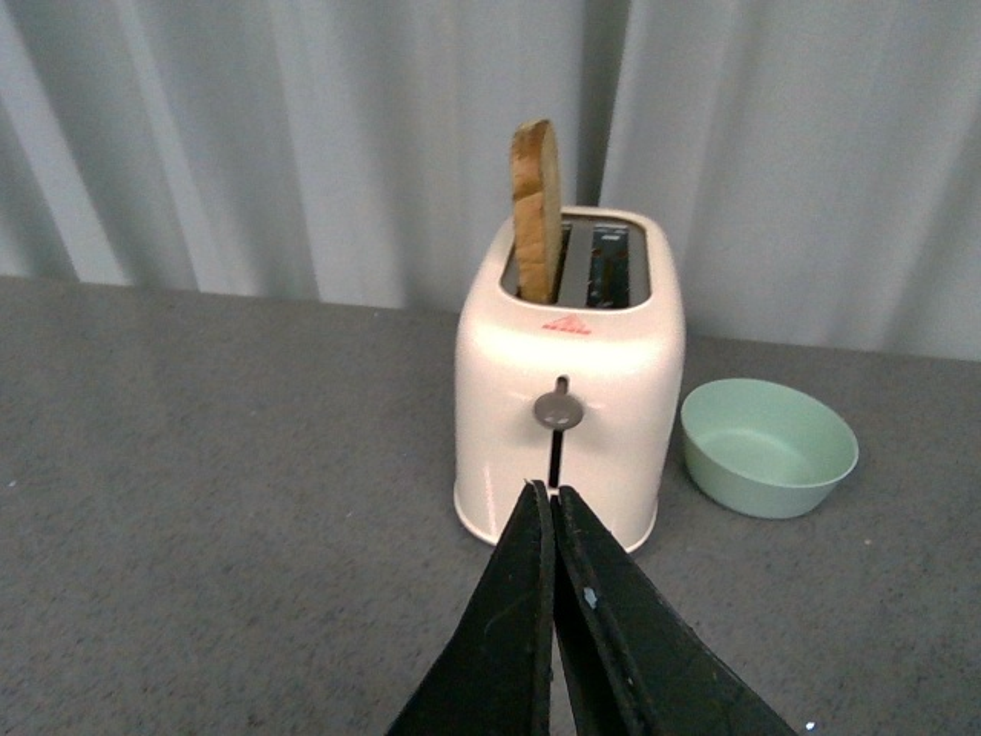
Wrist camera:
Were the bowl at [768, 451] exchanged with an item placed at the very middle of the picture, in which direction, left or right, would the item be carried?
Right.
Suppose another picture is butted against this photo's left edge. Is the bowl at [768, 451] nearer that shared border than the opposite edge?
No.
